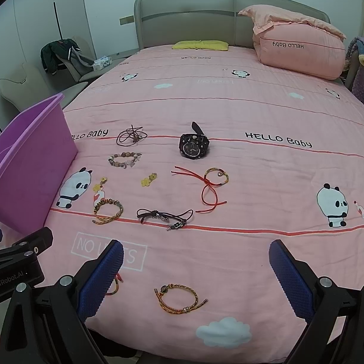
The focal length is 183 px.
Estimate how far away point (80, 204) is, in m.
0.337
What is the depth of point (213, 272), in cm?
25.6
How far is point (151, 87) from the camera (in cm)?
66.8
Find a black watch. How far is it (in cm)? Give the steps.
Pixel: (193, 145)
Edges: (182, 133), (206, 154)
Apparent size = √((206 - 182)² + (154 - 133)²) = 32 px
True size ≈ 7.2 cm
Distance = focal length · true size / apparent size = 183 · 7.2 / 32 = 41.2 cm
